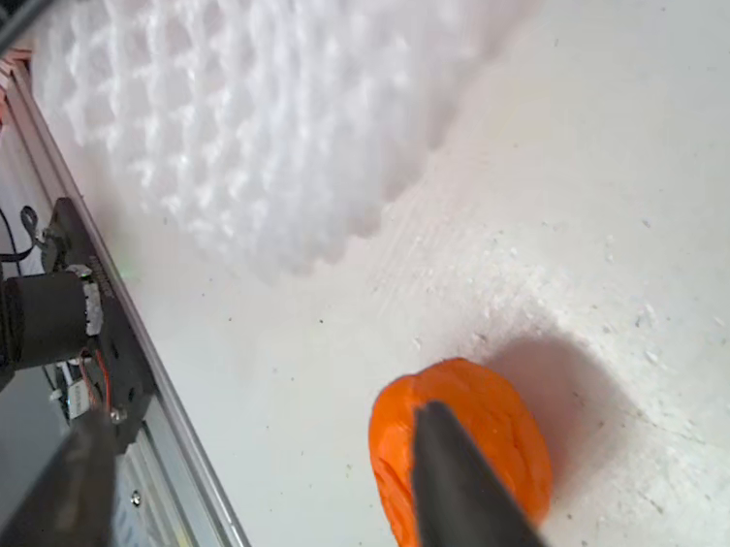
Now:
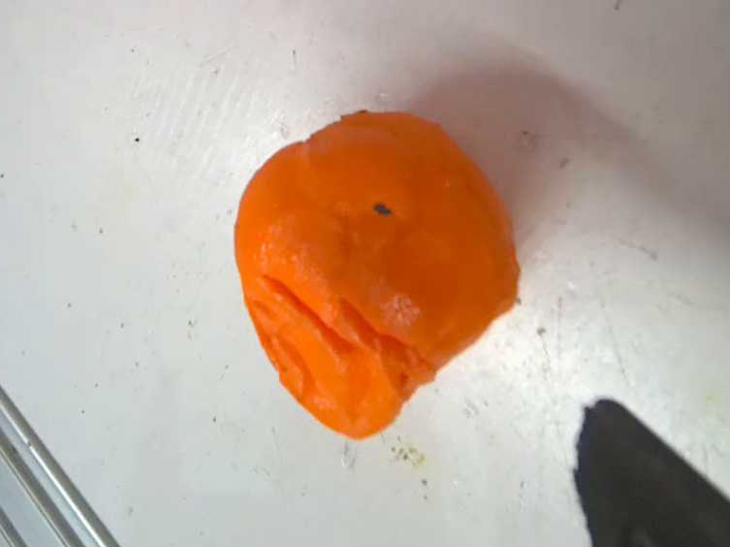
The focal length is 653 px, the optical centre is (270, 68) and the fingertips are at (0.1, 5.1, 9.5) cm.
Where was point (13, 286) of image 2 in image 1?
[230, 402]
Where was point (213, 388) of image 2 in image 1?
[354, 517]
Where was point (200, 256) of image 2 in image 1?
[355, 420]
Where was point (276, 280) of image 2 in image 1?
[388, 463]
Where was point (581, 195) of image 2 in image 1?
[612, 450]
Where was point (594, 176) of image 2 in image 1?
[621, 439]
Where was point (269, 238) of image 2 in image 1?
[386, 435]
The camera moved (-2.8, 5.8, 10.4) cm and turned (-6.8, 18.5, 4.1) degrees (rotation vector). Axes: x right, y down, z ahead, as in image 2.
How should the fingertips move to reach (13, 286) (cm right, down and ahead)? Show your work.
Same point in image 1: (230, 402)
Lens distortion: small, but non-square pixels can throw off triangulation
Depth ≈ 27.1 cm
Right of the camera ≈ -10.7 cm
Down from the camera ≈ 8.4 cm
Offset = (right, down, depth) - fingertips = (-10.7, 8.4, 27.1) - (0.1, 5.1, 9.5) = (-10.8, 3.3, 17.6) cm
Between the fingers? no
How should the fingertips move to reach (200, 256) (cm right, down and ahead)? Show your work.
Same point in image 1: (355, 420)
Lens distortion: small, but non-square pixels can throw off triangulation
Depth ≈ 21.6 cm
Right of the camera ≈ -2.3 cm
Down from the camera ≈ 5.8 cm
Offset = (right, down, depth) - fingertips = (-2.3, 5.8, 21.6) - (0.1, 5.1, 9.5) = (-2.4, 0.7, 12.1) cm
Between the fingers? no
